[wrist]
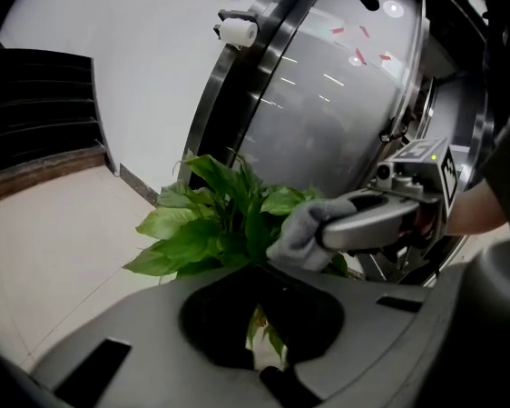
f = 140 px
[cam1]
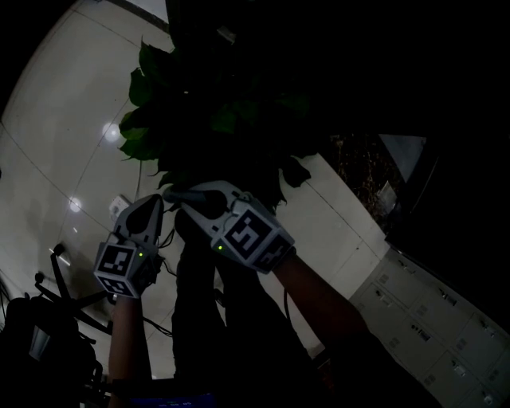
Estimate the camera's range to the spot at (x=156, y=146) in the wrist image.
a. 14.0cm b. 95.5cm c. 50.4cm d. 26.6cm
c

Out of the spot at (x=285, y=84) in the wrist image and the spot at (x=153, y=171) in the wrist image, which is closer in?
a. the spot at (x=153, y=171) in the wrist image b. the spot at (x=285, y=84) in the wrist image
b

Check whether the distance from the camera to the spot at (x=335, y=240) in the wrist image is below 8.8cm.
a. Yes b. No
b

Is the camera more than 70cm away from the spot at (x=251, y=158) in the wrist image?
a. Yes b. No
b

